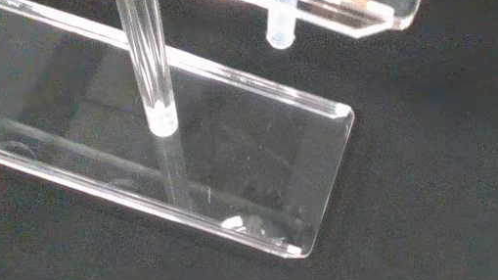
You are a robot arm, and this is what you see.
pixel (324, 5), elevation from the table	178 millimeters
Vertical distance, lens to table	301 millimeters
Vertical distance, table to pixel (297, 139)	0 millimeters
